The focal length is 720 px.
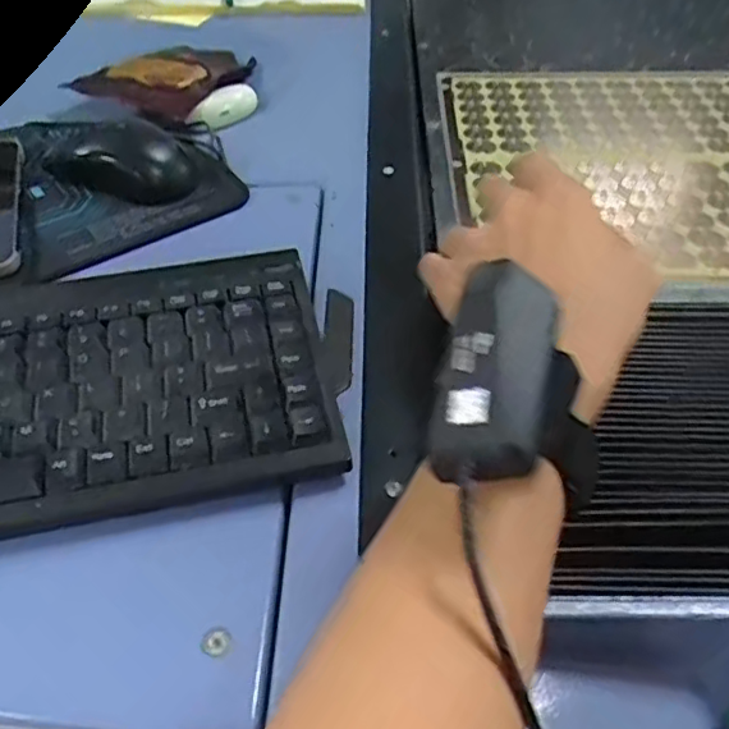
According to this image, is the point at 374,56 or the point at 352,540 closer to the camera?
the point at 352,540

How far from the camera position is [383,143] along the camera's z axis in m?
0.537

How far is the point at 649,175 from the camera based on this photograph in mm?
493

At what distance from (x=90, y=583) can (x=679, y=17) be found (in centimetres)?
78.9

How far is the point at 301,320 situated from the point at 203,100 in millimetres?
332

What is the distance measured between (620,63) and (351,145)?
308 millimetres

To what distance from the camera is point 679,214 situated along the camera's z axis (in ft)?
1.505

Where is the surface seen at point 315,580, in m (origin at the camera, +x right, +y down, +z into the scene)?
(-0.019, 0.085, 0.282)

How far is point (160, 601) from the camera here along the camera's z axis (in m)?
0.269

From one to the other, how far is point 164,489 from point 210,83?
430 mm

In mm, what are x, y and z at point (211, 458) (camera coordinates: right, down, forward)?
(-64, 39, 301)

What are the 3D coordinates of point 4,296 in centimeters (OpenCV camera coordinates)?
(-18.4, -3.5, 36.7)

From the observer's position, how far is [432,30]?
70.2 cm

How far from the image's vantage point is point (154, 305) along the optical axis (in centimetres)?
36.2

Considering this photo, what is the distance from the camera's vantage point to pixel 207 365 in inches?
13.08

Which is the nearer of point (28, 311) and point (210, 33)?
point (28, 311)

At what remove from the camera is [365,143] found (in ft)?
1.761

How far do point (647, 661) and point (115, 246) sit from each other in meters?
0.363

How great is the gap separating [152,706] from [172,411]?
120 millimetres

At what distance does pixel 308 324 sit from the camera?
0.356 m

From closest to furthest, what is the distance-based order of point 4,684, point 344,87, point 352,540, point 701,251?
1. point 4,684
2. point 352,540
3. point 701,251
4. point 344,87

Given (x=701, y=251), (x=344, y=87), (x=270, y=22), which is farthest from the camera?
(x=270, y=22)

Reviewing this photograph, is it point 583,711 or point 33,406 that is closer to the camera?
point 583,711
